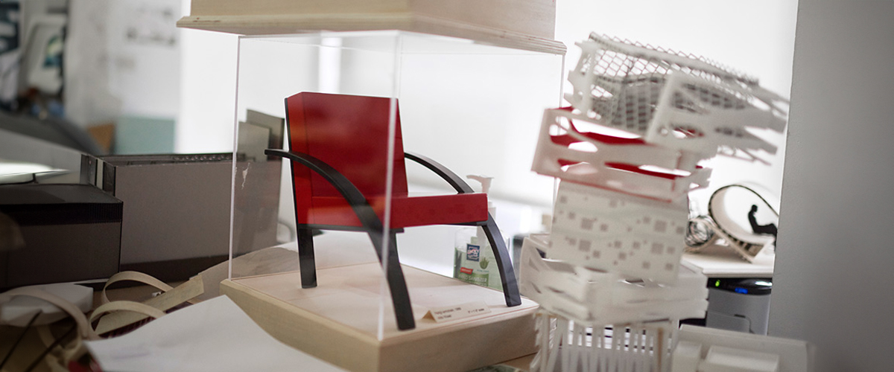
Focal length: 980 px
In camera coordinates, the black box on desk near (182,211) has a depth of 141 centimeters.
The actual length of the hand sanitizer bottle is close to 14 centimeters.
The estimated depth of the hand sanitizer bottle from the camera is 129 centimeters.
